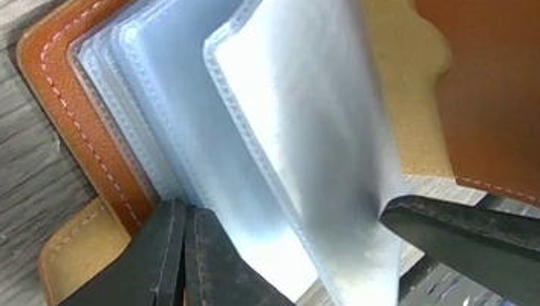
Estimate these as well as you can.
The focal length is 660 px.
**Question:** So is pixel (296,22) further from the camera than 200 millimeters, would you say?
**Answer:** No

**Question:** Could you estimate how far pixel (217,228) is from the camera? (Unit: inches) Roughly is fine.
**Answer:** I'd estimate 5 inches.

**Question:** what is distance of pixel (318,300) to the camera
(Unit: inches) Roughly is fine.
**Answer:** Roughly 8 inches.

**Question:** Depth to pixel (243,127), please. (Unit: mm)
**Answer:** I'd say 126 millimeters.

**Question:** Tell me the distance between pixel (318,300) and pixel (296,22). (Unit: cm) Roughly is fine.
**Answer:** Estimated: 11 centimeters.

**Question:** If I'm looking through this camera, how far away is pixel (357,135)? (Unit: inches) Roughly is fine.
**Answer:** It's about 7 inches away.

